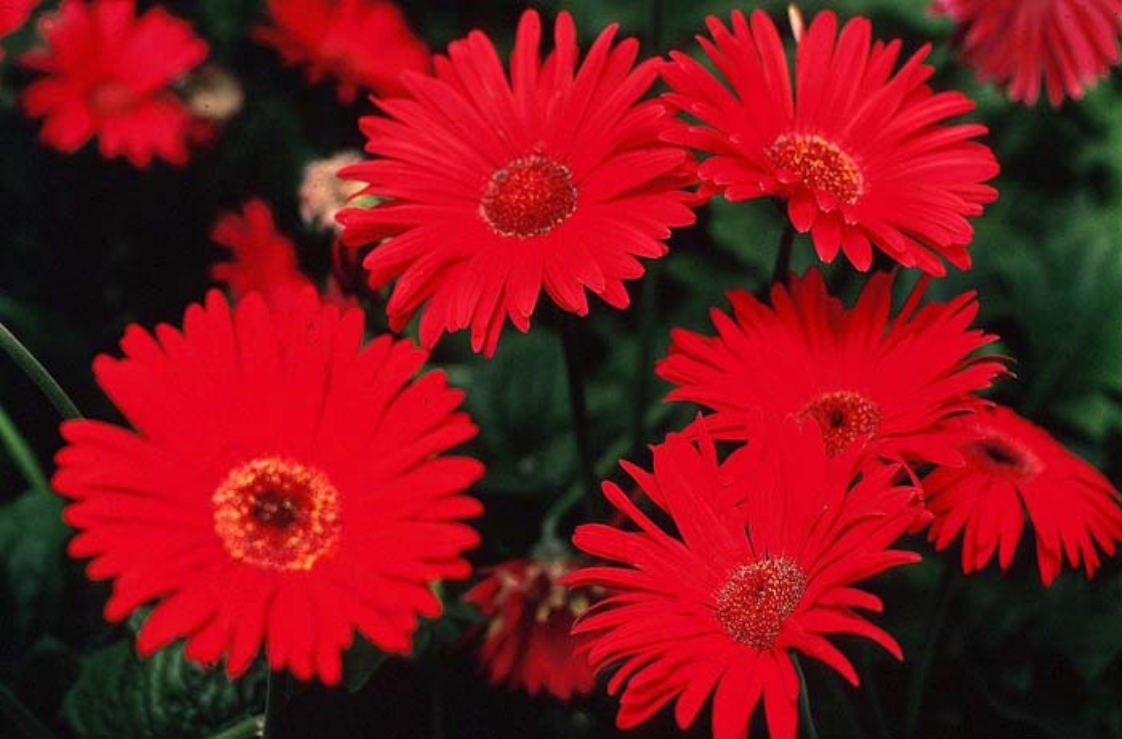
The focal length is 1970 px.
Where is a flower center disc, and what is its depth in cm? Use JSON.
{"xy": [276, 513], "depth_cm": 46.1}
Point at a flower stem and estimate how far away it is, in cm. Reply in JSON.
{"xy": [577, 403], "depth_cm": 52.5}
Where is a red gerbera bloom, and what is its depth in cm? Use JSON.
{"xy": [270, 486], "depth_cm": 46.9}
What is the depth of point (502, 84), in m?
0.511
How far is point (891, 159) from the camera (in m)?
0.508
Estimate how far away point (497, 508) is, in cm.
63.9
